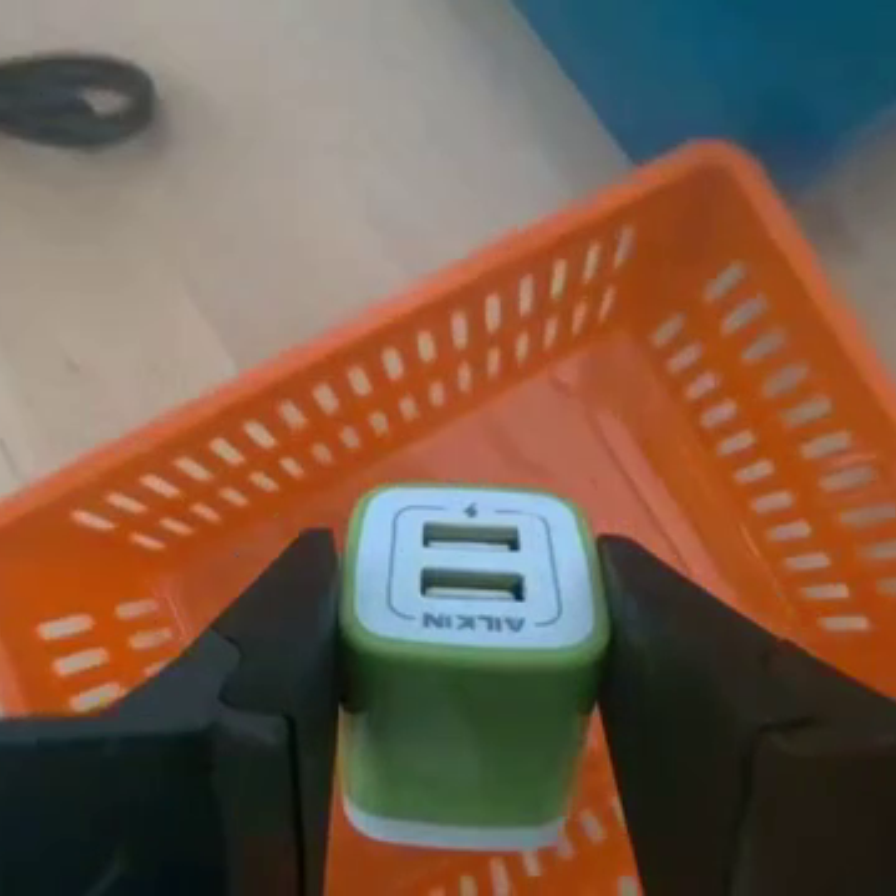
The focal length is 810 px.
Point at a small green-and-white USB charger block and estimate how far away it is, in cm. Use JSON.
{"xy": [471, 653], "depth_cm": 8.9}
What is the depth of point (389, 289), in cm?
19.4
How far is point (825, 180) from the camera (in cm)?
19.1
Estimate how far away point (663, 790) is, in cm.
7.7
